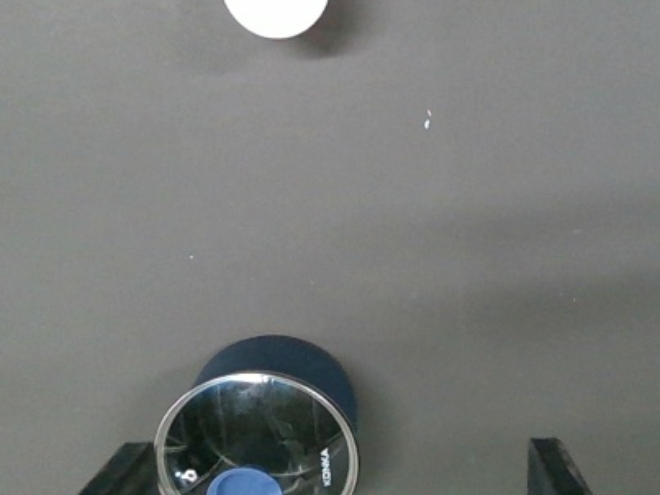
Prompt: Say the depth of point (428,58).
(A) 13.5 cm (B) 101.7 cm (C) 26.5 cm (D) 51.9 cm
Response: D

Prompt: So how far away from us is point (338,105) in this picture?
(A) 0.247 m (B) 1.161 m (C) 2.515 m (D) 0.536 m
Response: D

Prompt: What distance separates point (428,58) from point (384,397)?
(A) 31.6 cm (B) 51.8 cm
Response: A

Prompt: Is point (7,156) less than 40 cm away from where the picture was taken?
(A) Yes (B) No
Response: B

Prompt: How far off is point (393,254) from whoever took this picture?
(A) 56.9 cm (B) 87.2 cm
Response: A

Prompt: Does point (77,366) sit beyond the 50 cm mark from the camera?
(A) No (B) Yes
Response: B

